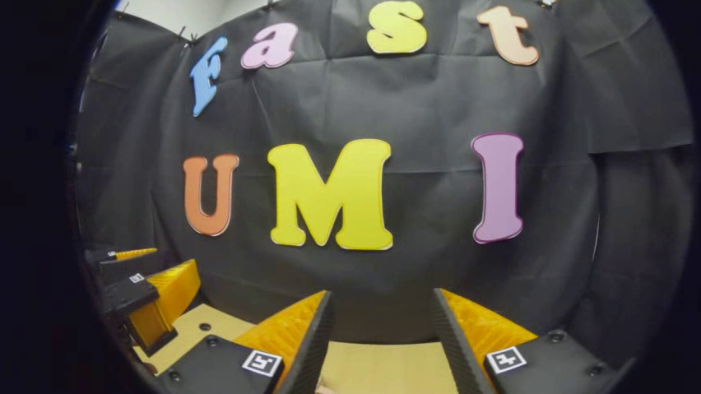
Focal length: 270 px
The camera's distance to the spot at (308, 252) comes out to 75.8 centimetres.
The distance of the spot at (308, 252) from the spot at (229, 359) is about 70.2 centimetres.
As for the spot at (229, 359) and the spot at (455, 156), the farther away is the spot at (455, 156).
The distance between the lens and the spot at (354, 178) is 71.7 centimetres.
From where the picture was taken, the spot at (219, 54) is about 89.7 centimetres away.
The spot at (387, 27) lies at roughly 69.7 centimetres from the camera.
